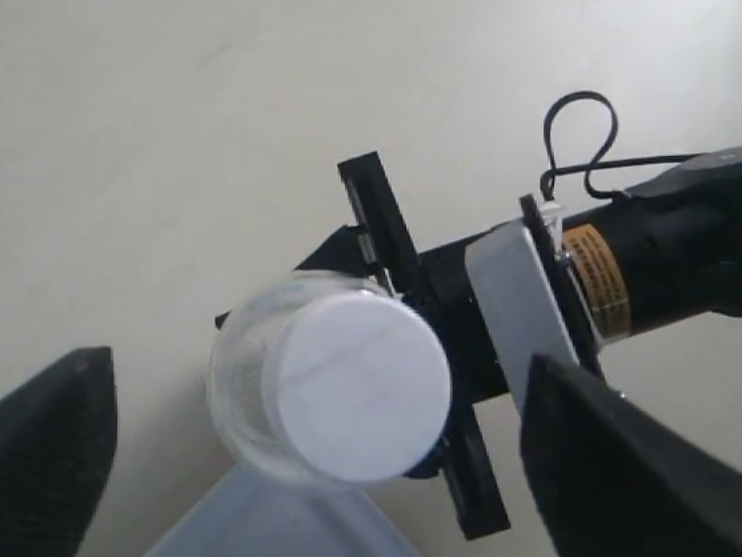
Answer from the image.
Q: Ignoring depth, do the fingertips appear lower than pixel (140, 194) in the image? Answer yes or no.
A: Yes
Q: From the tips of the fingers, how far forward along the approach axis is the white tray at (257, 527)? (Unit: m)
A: 0.159m
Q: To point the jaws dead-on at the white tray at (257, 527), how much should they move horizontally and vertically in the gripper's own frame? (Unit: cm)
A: Left by 3.4cm / down by 18.9cm
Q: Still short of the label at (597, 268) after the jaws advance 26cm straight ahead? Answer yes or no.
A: No
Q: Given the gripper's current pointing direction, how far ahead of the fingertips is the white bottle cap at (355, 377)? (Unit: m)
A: 0.013m
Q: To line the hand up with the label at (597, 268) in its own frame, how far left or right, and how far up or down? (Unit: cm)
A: Right by 10.1cm / down by 2.9cm
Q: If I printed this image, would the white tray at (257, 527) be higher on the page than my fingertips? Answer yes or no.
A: No
